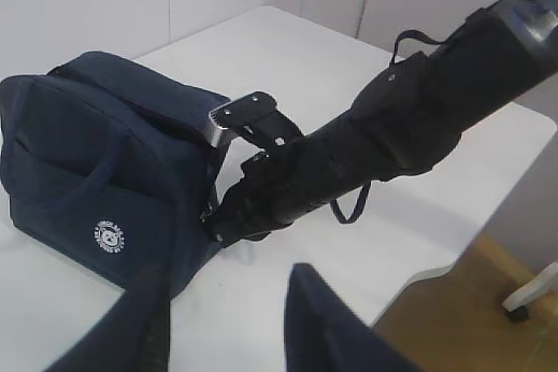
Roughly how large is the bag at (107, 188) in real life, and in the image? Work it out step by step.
True size ~ 21.3 cm
Edge pixels: (102, 274), (116, 56)
Apparent size = sqrt((116 - 102)**2 + (274 - 56)**2) = 218 px
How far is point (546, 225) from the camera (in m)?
1.388
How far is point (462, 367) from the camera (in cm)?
128.7
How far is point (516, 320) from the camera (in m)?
1.384
